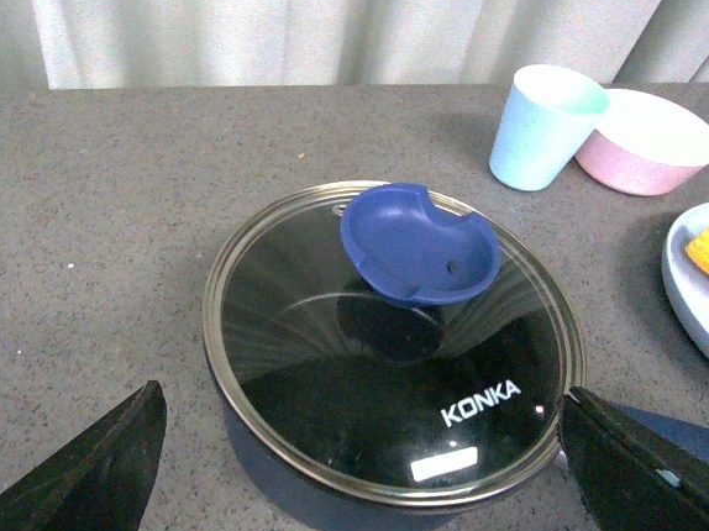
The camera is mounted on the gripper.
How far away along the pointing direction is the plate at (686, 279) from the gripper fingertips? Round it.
25 centimeters
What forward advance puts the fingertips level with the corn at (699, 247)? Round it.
26 centimeters
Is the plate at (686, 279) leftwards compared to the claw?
no
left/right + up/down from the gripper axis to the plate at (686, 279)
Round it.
27 centimeters to the right, then 10 centimeters down
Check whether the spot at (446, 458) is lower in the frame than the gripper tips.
yes
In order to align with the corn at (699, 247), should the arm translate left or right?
right
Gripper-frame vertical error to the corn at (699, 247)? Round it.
8 centimeters down
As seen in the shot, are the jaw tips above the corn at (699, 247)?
no
